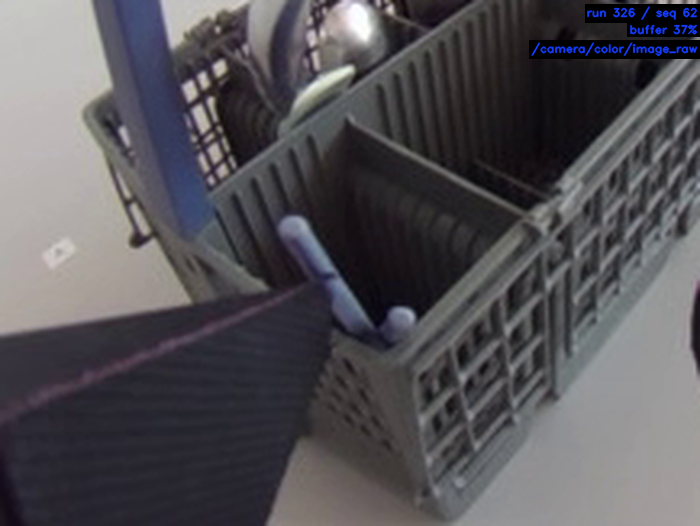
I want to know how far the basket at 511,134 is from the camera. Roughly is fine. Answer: Approximately 28 cm.
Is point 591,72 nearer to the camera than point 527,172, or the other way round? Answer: point 591,72
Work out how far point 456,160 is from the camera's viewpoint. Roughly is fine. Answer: 26 cm.
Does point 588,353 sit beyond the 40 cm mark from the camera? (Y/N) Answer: N
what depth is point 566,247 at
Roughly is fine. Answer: Its depth is about 19 cm.
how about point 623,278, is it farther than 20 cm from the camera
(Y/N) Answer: Y
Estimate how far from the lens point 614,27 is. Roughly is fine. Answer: That's 24 cm.
